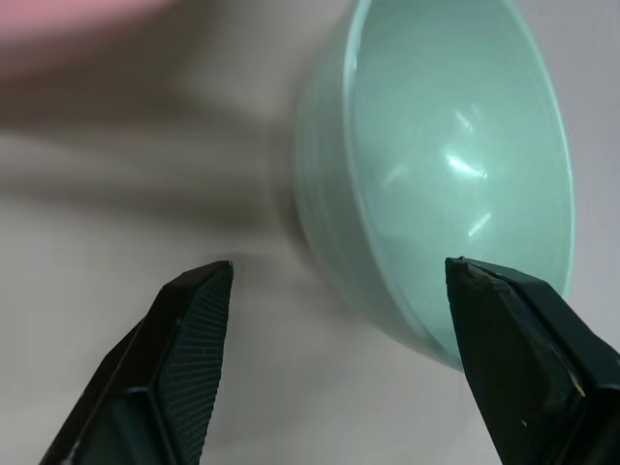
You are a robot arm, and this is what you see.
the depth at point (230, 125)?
Depth: 4.9 inches.
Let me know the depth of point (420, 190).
About 6.3 inches from the camera.
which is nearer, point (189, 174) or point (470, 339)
Point (470, 339) is closest.
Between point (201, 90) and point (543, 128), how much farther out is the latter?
I'd say 2.1 inches.
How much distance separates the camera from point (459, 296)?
That's 3.7 inches.
